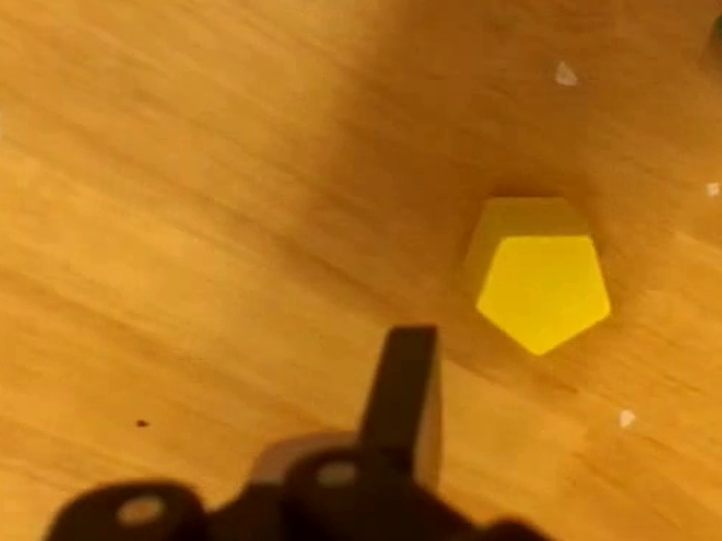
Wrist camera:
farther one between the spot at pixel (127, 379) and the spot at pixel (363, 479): The spot at pixel (127, 379)
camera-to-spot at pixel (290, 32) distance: 0.31 metres
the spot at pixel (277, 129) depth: 0.32 metres
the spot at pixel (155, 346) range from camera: 0.34 metres
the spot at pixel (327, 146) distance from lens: 0.32 metres
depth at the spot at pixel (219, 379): 0.34 metres
